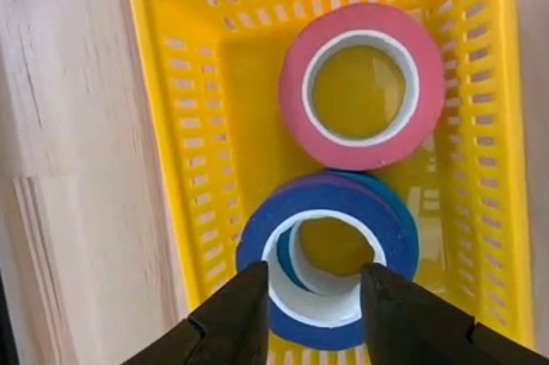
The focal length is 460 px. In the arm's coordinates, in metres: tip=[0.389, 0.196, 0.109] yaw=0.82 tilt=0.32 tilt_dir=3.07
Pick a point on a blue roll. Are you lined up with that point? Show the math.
Blue roll: pixel (325, 260)
Spot straight below the gripper: (342, 236)
Offset right in the image ≈ -0.007 m
Offset up in the image ≈ -0.011 m
Image right, in the arm's axes = (cos(yaw), sin(yaw)) = (cos(0.82), sin(0.82)) = (0.682, 0.731)
Image up, in the arm's axes = (-sin(yaw), cos(yaw)) = (-0.731, 0.682)
Move = offset right × image right + offset up × image up = -0.007 × (0.682, 0.731) + (-0.011) × (-0.731, 0.682) = (0.003, -0.013) m
Target = tip + move = (0.389, 0.196) + (0.003, -0.013) = (0.392, 0.183) m
Distance to move = √(0.003² + (-0.013)²) = 0.013 m
Lined up (within 0.02 m)? 0.013 < 0.02, so yes
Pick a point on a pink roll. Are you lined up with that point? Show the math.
Pink roll: pixel (361, 83)
Spot straight below the gripper: (342, 236)
Offset right in the image ≈ 0.007 m
Offset up in the image ≈ 0.064 m
Image right, in the arm's axes = (cos(yaw), sin(yaw)) = (cos(0.82), sin(0.82)) = (0.682, 0.731)
Image up, in the arm's axes = (-sin(yaw), cos(yaw)) = (-0.731, 0.682)
Move = offset right × image right + offset up × image up = 0.007 × (0.682, 0.731) + 0.064 × (-0.731, 0.682) = (-0.042, 0.049) m
Target = tip + move = (0.389, 0.196) + (-0.042, 0.049) = (0.347, 0.245) m
Distance to move = √((-0.042)² + 0.049²) = 0.065 m
Lined up (within 0.02 m)? 0.065 ≥ 0.02, so no
